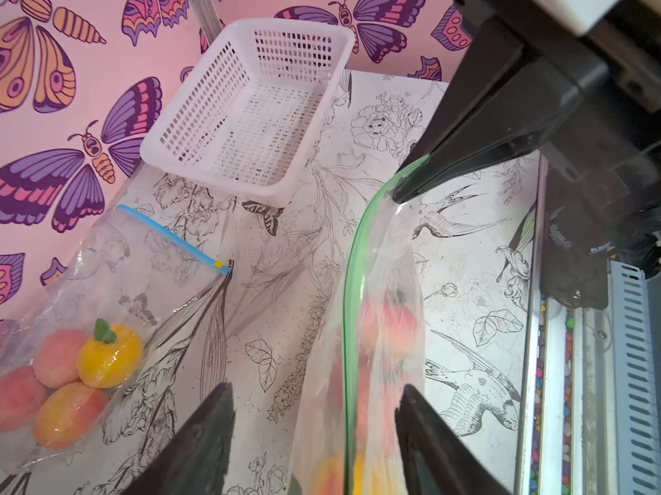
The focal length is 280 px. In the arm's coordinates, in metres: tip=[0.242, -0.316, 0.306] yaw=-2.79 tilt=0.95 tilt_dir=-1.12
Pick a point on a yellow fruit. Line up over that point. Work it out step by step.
Yellow fruit: pixel (108, 358)
Going straight down, the gripper lands at: (349, 396)
Error right in the image ≈ -0.297 m
Error up in the image ≈ 0.041 m
Image right, in the arm's axes = (cos(yaw), sin(yaw)) = (cos(-2.79), sin(-2.79)) = (-0.939, -0.344)
Image up, in the arm's axes = (-sin(yaw), cos(yaw)) = (0.344, -0.939)
Move = error right × image right + error up × image up = -0.297 × (-0.939, -0.344) + 0.041 × (0.344, -0.939) = (0.293, 0.064) m
New position = tip + move = (0.242, -0.316) + (0.293, 0.064) = (0.535, -0.252) m
Distance to move = √(0.293² + 0.064²) = 0.300 m
Lined up already (within 0.02 m)? 0.300 ≥ 0.02, so no
